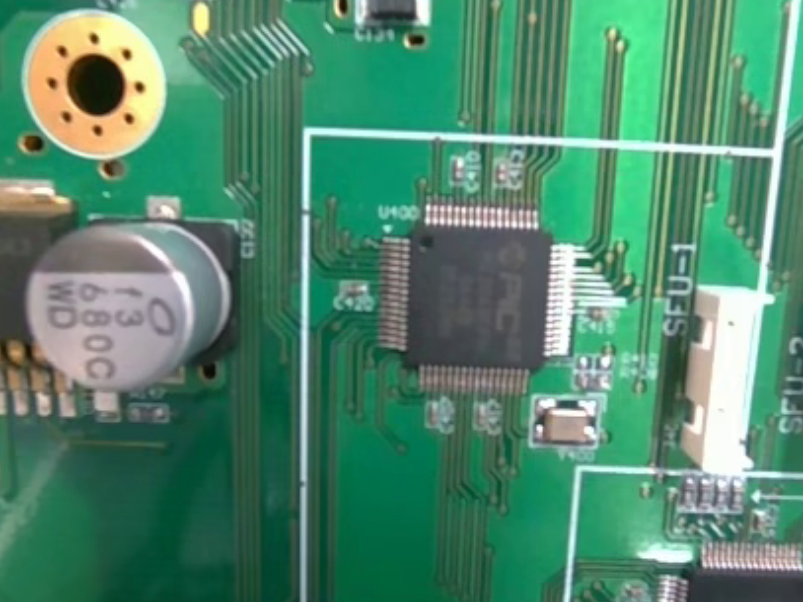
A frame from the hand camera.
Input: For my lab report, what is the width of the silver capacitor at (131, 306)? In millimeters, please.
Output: 13 mm.
